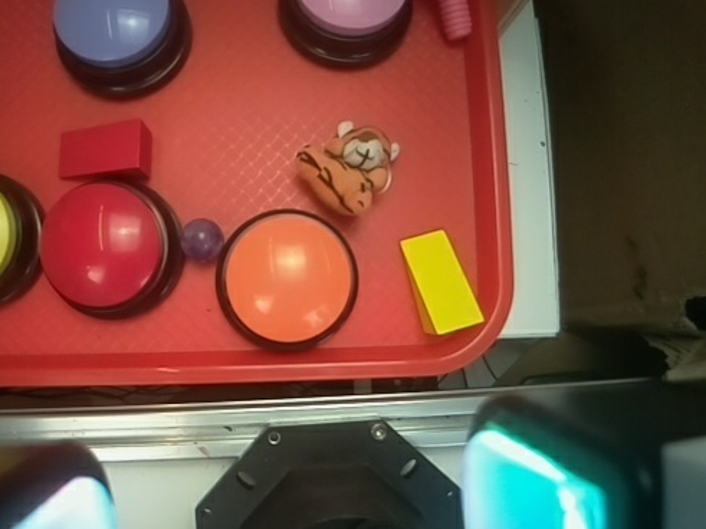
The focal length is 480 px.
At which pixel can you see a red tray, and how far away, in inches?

(x=245, y=352), 11in

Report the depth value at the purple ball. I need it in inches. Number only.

11

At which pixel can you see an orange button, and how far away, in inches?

(x=285, y=275), 11in

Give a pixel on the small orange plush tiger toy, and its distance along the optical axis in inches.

(x=350, y=168), 11in

